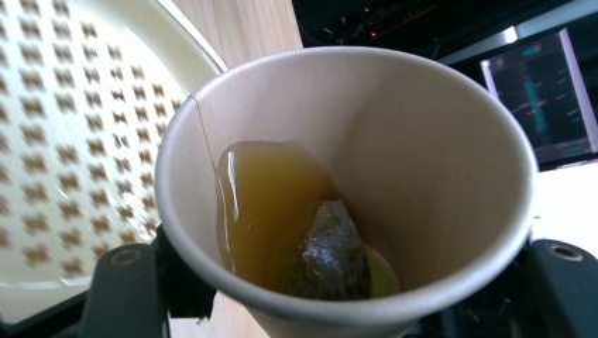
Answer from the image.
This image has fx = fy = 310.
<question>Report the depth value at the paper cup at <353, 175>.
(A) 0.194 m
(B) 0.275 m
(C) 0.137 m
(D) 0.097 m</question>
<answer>C</answer>
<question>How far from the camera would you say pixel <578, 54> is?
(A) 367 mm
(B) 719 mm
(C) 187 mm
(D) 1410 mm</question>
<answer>D</answer>
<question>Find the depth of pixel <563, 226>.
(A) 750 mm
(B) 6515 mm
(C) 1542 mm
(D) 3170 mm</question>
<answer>C</answer>
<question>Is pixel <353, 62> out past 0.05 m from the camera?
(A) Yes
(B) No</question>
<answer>A</answer>
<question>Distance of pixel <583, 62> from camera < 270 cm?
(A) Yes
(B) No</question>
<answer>A</answer>
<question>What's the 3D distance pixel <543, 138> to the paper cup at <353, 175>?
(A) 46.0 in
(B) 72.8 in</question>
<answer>B</answer>
